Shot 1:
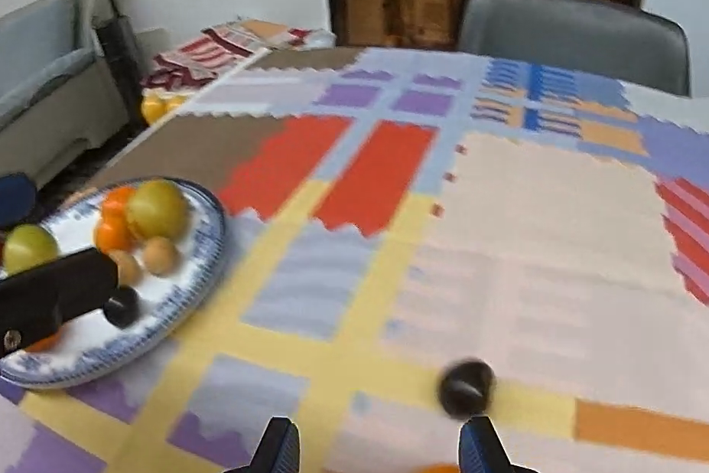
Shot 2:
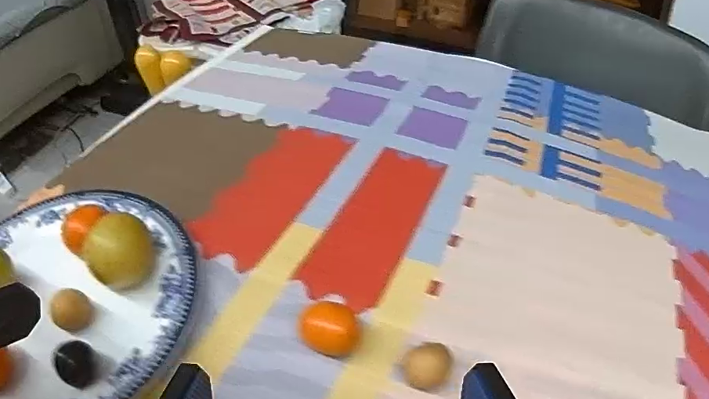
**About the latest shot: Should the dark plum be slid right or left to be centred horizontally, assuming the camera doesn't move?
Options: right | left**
right

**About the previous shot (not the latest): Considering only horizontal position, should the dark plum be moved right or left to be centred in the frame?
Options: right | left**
left

